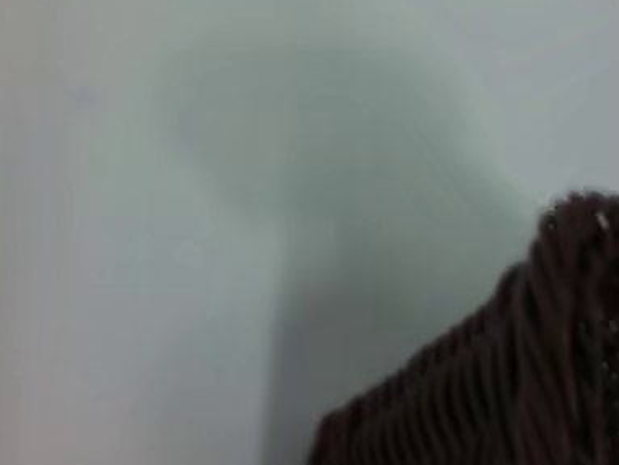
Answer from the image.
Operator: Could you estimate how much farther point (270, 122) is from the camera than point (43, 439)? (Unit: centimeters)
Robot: Around 8.1 cm.
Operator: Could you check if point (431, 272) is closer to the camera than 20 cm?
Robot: No.
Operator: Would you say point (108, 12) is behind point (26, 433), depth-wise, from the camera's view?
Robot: Yes.
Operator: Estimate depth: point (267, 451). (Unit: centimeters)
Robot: Around 25.2 cm.
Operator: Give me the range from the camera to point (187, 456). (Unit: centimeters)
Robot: Around 23.6 cm.
